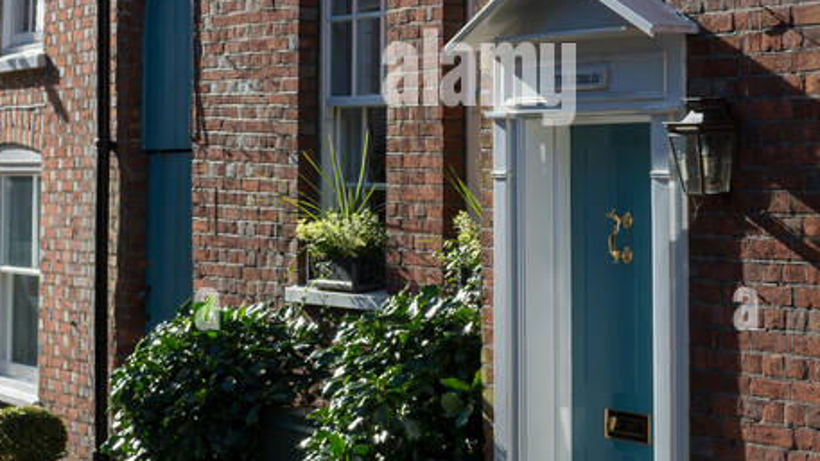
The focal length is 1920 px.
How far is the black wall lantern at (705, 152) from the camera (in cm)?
770.3
